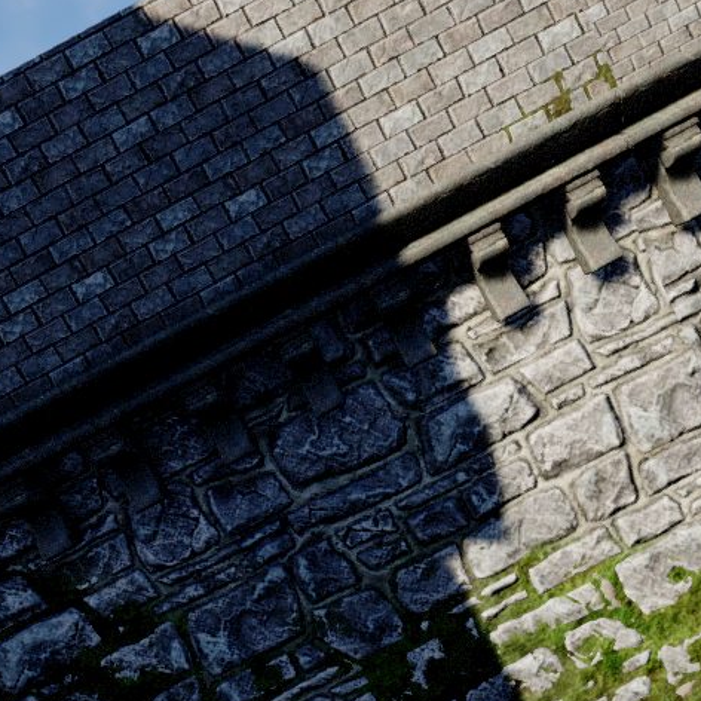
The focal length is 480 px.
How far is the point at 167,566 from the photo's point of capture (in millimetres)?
4736

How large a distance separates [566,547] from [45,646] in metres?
5.49

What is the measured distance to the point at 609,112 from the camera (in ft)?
14.0

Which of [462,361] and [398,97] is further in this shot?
[462,361]

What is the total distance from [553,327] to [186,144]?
12.4 ft

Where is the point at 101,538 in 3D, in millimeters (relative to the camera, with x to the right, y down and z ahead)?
(-2512, 1913, 4730)

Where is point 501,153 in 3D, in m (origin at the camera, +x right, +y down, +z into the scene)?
(1.30, -1.67, 4.19)

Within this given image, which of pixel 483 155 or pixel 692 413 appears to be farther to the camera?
pixel 692 413

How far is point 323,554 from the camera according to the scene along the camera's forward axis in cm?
475

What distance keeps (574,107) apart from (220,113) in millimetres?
3041

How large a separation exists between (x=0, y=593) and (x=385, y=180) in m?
5.53

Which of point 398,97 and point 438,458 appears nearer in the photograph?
point 398,97

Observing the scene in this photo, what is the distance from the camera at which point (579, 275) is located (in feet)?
15.6

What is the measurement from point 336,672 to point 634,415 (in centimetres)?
410

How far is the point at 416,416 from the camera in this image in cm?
475

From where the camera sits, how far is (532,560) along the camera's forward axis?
15.6 feet

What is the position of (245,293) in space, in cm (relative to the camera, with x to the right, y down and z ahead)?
(-90, -48, 417)

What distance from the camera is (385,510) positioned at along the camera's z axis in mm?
4755

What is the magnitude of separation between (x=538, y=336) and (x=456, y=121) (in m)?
2.14

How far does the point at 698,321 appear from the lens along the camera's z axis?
4.77m

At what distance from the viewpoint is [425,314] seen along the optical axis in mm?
4750
